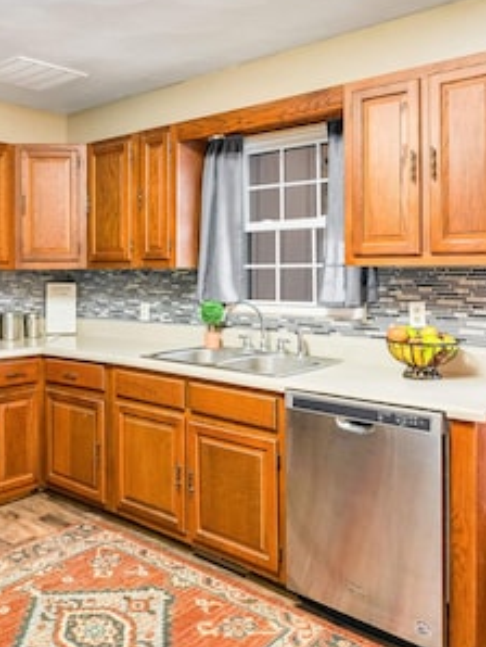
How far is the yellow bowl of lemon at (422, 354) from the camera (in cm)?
271.1
